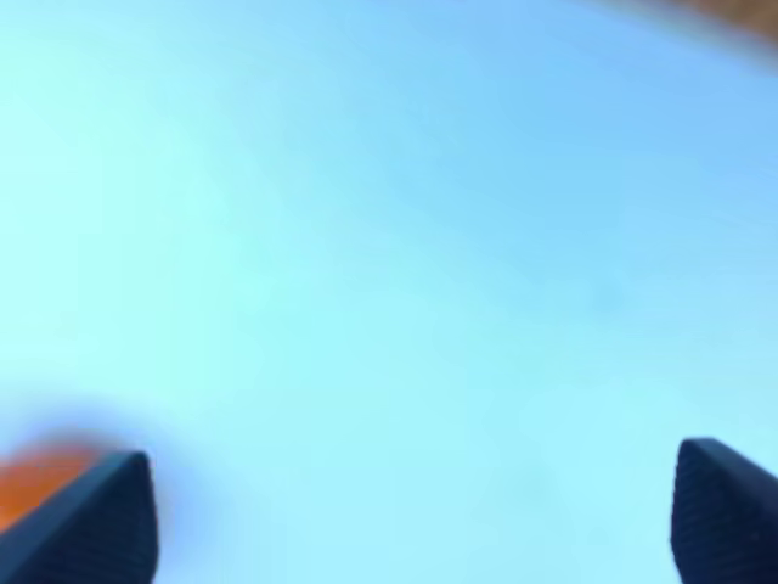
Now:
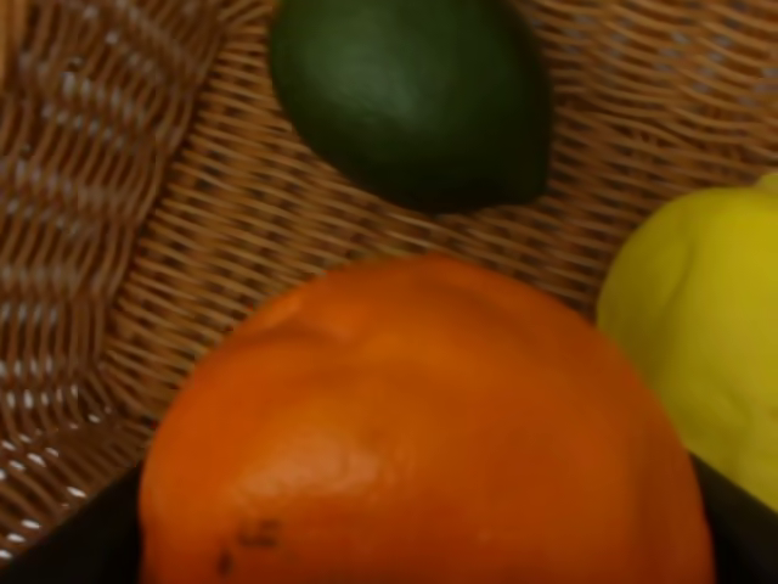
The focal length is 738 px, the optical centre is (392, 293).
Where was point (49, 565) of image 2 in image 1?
on the gripper
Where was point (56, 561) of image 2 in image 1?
on the gripper
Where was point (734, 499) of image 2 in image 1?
on the gripper
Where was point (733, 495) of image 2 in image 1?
on the gripper
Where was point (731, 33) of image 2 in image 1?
out of view
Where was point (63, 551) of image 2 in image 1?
on the gripper
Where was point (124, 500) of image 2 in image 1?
on the gripper
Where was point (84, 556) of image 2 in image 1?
on the gripper
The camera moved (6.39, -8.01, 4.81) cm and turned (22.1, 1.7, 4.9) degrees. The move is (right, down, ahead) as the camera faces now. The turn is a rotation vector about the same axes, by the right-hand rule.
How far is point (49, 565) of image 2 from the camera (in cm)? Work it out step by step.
Same point in image 1: it moves with the camera, so can't triangulate
Depth by eye ~ 9.1 cm
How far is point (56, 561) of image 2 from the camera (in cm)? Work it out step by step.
Same point in image 1: it moves with the camera, so can't triangulate
Depth by eye ~ 9.2 cm
